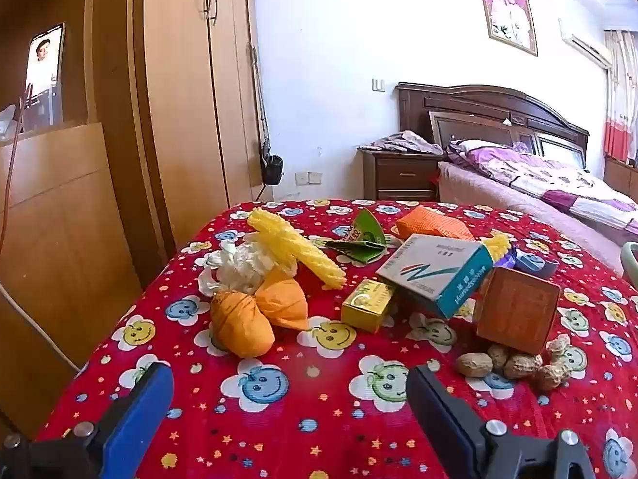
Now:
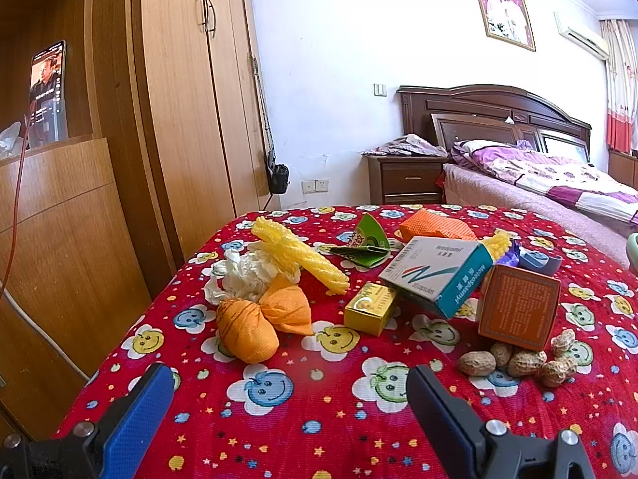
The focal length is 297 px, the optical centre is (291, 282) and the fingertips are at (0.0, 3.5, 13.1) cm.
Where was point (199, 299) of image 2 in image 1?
[192, 290]
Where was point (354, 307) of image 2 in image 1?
[352, 303]
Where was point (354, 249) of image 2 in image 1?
[351, 244]
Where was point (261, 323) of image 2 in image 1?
[256, 317]
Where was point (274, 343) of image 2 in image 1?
[269, 338]
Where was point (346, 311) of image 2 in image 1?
[343, 307]
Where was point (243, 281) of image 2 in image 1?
[238, 272]
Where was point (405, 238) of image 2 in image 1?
[403, 235]
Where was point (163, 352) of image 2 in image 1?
[155, 344]
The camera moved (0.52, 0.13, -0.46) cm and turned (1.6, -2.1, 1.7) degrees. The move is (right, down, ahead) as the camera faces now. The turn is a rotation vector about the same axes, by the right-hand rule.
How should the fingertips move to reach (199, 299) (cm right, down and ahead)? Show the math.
Match in image 1: (192, 290)
Lens distortion: small
With the camera's turn undone = (192, 290) rotated by (-1.6, 2.1, -1.7) degrees = (204, 301)
Disparity in x = 204 - 199 = 5 px, too small to triangulate
Depth by eye ≈ 26.6 cm
Right of the camera ≈ -8.5 cm
Down from the camera ≈ 1.6 cm
Offset = (right, down, depth) - fingertips = (-8.5, 1.6, 26.6) - (0.0, 3.5, 13.1) = (-8.5, -1.9, 13.5) cm
Would closing now pinch that exact spot? no
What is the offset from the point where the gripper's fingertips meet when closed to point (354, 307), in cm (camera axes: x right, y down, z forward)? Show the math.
Match in image 1: (352, 303)
Lens distortion: small
With the camera's turn undone = (352, 303) rotated by (-1.6, 2.1, -1.7) degrees = (364, 310)
Disparity in x = 364 - 354 = 10 px
Pixels from centre = 364 - 291 = 73 px
Depth = (focal length × move right - pixels from centre × move ahead) / disparity = (297 × 0.52 - 73 × (-0.46)) / 10 = (154.44 - (-33.58)) / 10 = 188.02 / 10 = 18.8 cm
Right of the camera = (x - centre x) × depth / focal length = (354 - 291) × 18.8 / 297 = 4.0 cm
Down from the camera = (y - centre y) × depth / focal length = (307 - 282) × 18.8 / 297 = 1.6 cm
Offset = (right, down, depth) - fingertips = (4.0, 1.6, 18.8) - (0.0, 3.5, 13.1) = (4.0, -1.9, 5.7) cm
Would closing now pinch that exact spot? no
